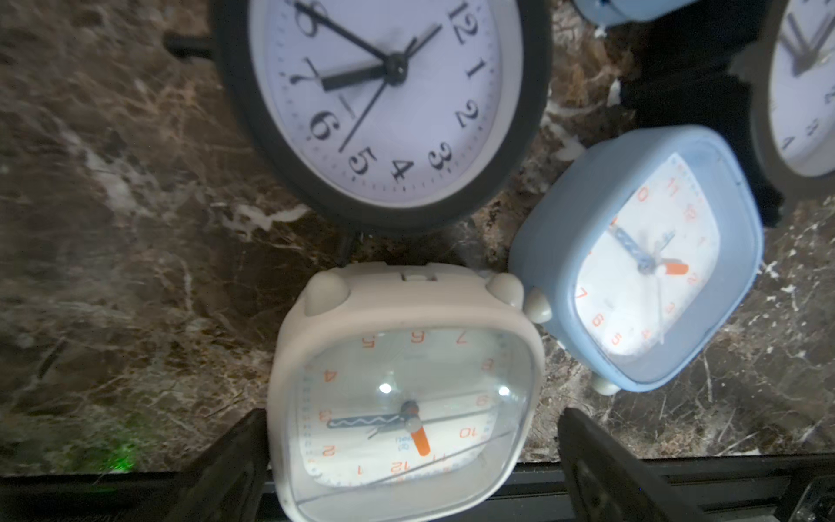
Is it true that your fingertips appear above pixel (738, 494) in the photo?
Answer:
yes
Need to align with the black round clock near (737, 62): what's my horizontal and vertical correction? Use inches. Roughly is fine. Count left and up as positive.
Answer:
(-4, 4)
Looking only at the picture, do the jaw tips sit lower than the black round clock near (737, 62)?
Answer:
yes
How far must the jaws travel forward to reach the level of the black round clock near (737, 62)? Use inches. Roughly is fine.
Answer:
2
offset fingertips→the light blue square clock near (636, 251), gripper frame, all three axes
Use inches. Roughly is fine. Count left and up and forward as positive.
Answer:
(-4, 1, 2)
